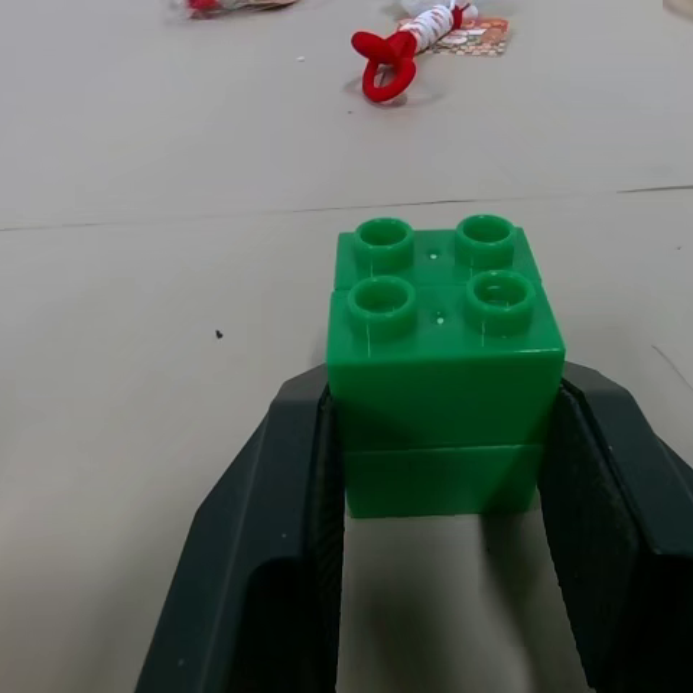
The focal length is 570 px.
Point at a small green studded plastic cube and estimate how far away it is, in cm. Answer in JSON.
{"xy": [448, 350], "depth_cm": 7.9}
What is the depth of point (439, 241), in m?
0.101
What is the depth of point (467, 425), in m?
0.087
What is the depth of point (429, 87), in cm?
25.7
